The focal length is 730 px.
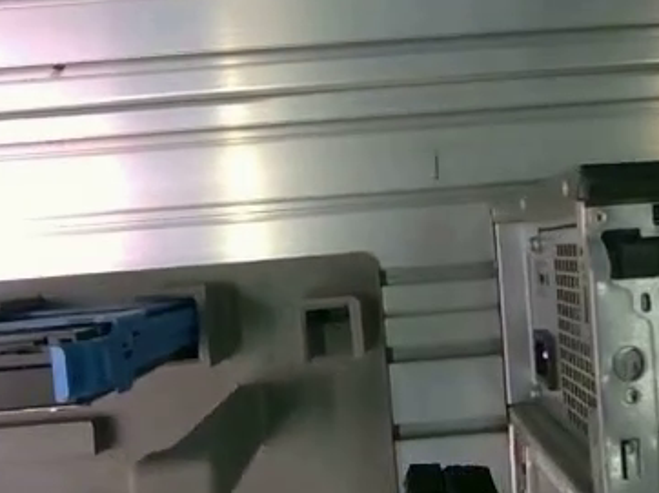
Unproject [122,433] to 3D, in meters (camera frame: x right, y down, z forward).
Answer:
(-0.102, 0.093, 0.373)

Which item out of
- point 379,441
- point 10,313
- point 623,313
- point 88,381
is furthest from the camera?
point 379,441

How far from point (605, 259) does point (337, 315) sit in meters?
0.168

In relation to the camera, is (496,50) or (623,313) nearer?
(623,313)

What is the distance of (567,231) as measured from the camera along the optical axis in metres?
0.278

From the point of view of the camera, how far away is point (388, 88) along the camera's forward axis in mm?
374

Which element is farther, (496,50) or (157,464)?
(496,50)

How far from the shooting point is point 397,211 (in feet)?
1.224

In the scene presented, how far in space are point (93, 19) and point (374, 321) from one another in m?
0.216

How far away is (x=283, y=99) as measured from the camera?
1.242ft

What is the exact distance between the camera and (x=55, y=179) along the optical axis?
1.272ft

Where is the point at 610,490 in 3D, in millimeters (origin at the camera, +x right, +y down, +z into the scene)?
(78, 68, 197)

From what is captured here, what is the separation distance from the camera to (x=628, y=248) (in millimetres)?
199

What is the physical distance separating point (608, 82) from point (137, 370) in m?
0.271

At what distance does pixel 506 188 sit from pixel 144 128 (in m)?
0.191

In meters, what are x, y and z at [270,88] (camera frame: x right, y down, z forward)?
(-0.030, -0.083, 0.379)

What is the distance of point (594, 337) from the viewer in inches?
7.79

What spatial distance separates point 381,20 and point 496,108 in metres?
0.076

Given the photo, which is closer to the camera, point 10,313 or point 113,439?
point 10,313

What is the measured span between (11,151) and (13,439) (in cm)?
14.5

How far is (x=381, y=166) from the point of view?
37.4 cm

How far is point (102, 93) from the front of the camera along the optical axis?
38.6 centimetres

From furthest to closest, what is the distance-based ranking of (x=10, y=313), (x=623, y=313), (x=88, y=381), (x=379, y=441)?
(x=379, y=441) → (x=10, y=313) → (x=88, y=381) → (x=623, y=313)
